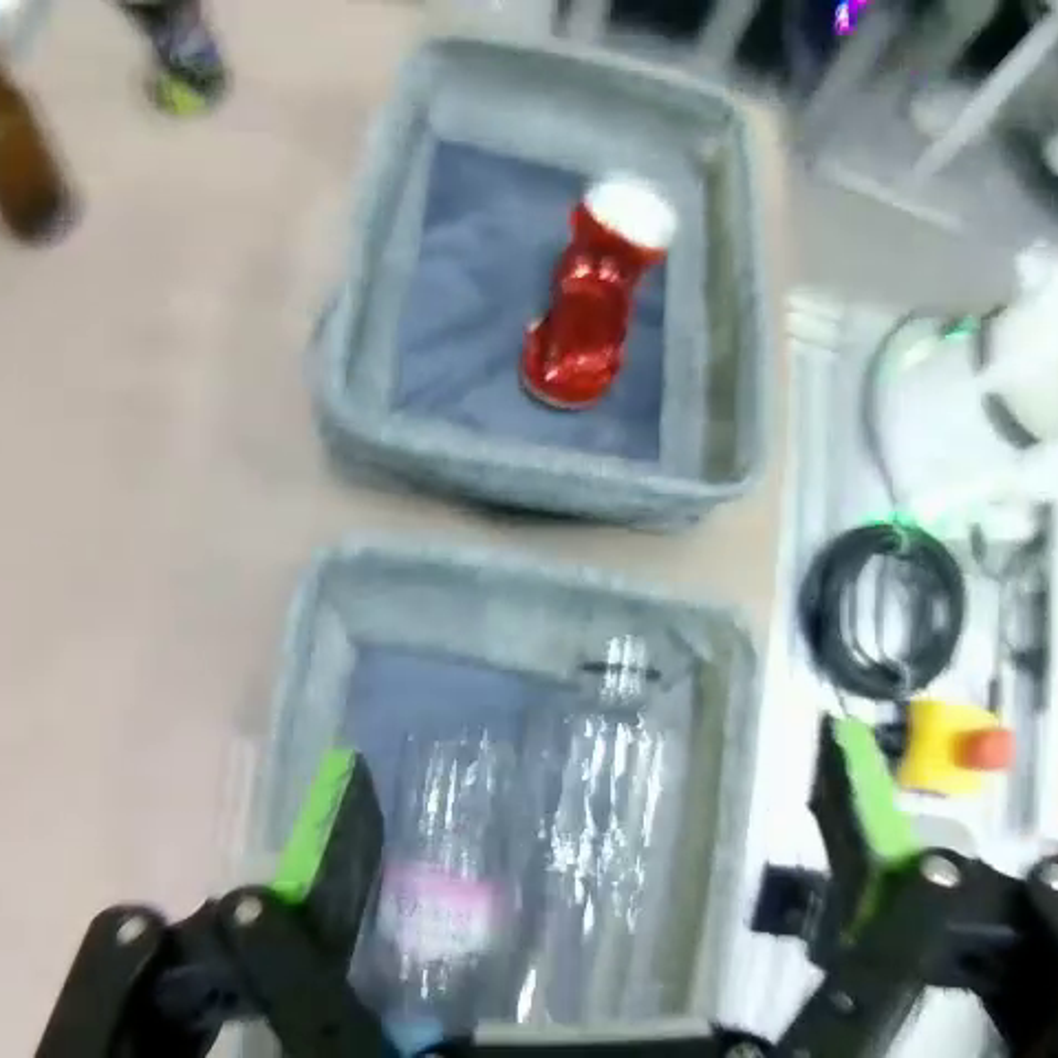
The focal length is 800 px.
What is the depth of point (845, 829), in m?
0.107
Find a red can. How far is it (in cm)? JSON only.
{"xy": [624, 221], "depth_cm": 36.0}
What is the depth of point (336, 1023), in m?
0.075
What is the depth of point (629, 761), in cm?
36.1
